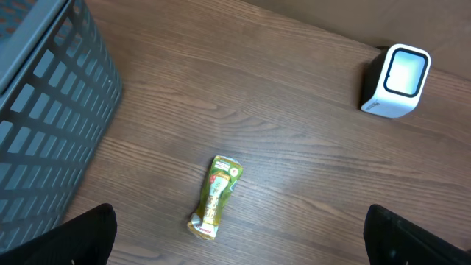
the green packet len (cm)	13.5
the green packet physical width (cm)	4.6
